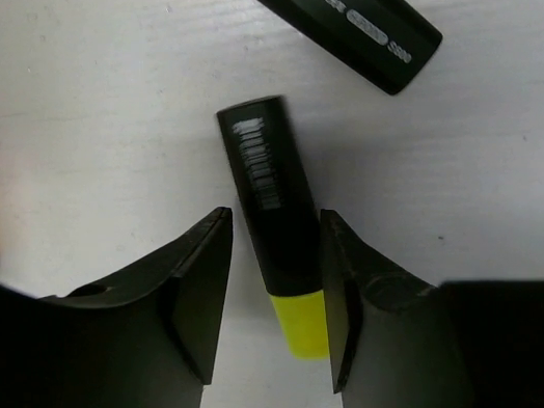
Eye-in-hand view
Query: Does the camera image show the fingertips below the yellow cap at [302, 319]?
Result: no
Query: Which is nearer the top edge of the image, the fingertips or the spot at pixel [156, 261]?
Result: the fingertips
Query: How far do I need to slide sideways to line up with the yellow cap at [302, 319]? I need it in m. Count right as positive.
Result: +0.011
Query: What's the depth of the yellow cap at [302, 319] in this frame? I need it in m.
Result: 0.157
